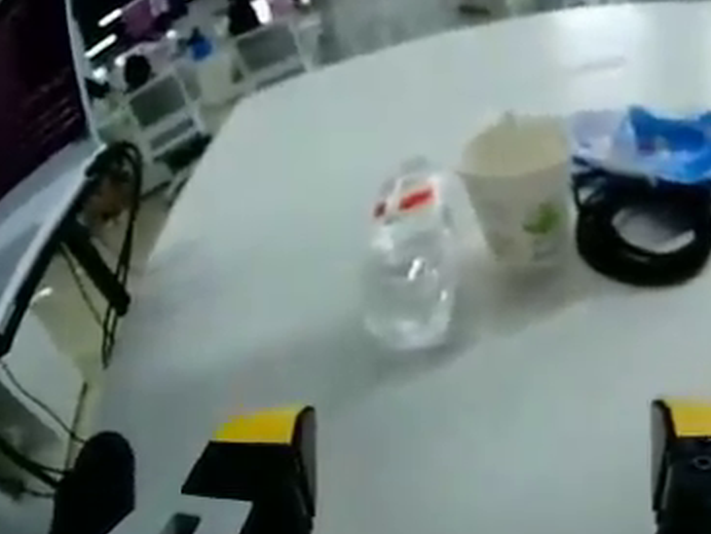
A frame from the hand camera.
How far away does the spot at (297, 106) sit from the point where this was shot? ~76.9 cm
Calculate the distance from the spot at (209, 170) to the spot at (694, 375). ~67.9 cm
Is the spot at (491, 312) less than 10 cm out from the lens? no
